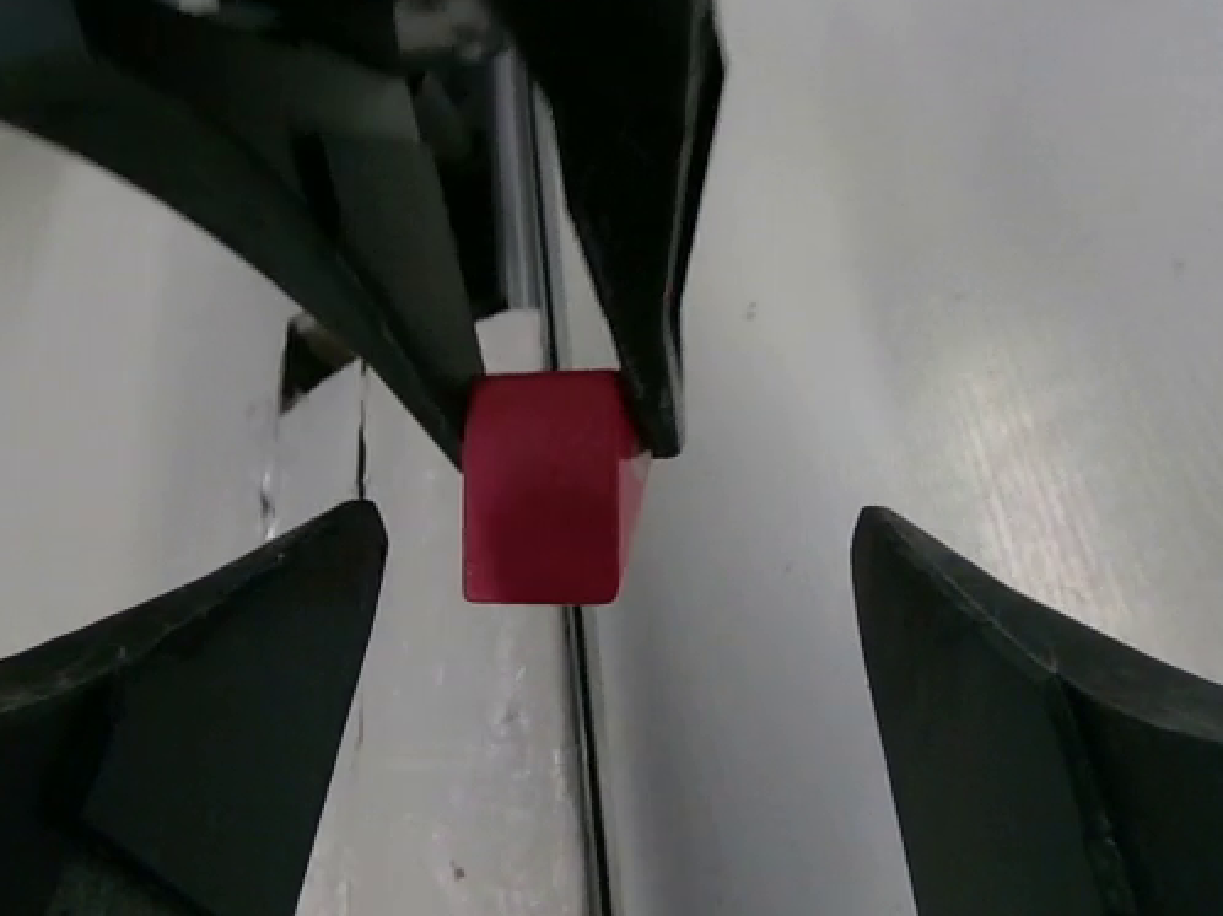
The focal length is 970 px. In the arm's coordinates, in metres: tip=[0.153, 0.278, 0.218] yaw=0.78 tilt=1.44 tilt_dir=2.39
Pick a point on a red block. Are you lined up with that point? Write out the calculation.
Red block: at (556, 460)
Going straight down, the gripper lands at: (857, 777)
Error right in the picture ≈ -0.014 m
Error up in the picture ≈ 0.019 m
Picture right, in the arm's axes = (cos(yaw), sin(yaw)) = (cos(0.78), sin(0.78)) = (0.711, 0.703)
Picture up, in the arm's axes = (-sin(yaw), cos(yaw)) = (-0.703, 0.711)
Move = error right × picture right + error up × picture up = -0.014 × (0.711, 0.703) + 0.019 × (-0.703, 0.711) = (-0.023, 0.004) m
New position = tip + move = (0.153, 0.278) + (-0.023, 0.004) = (0.130, 0.282) m
Distance to move = √((-0.023)² + 0.004²) = 0.023 m
Lined up (within 0.02 m)? 0.023 ≥ 0.02, so no
